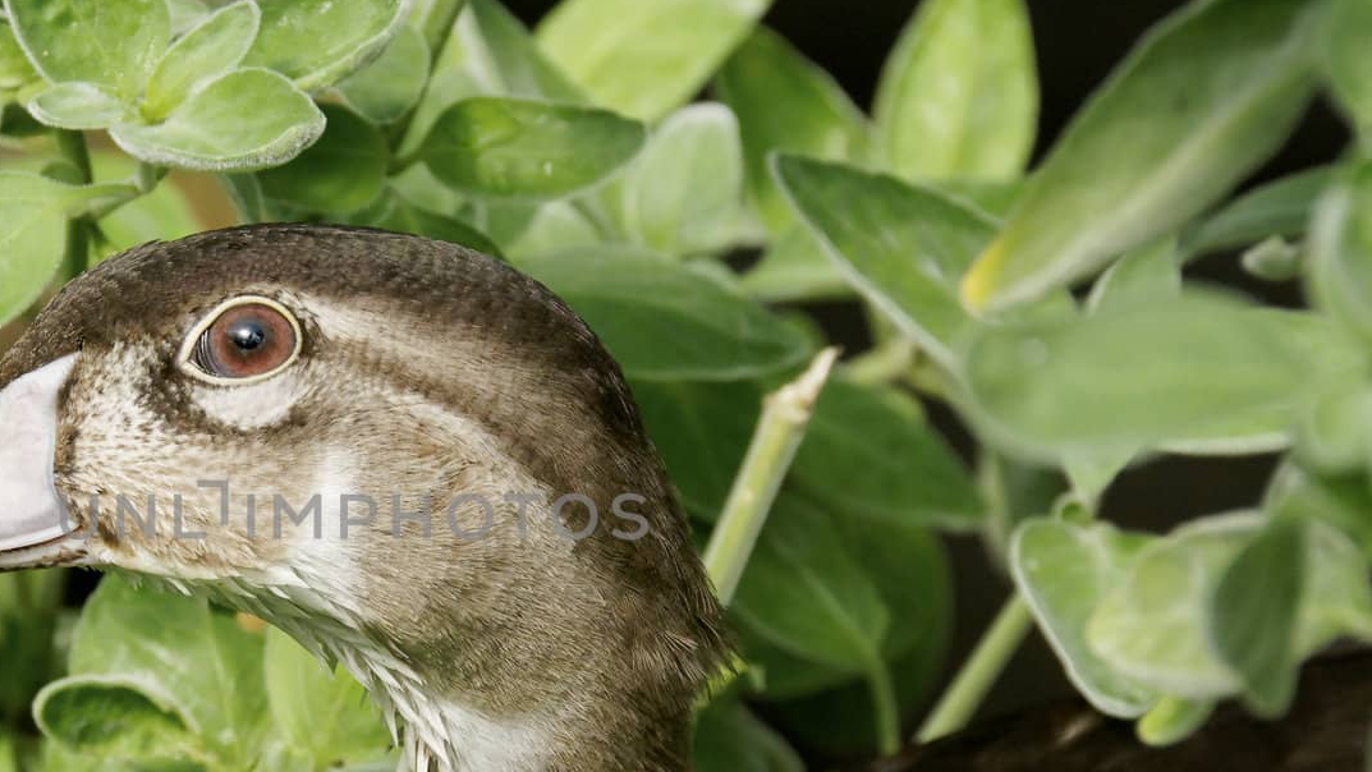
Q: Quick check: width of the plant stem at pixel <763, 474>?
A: 0.5 centimetres
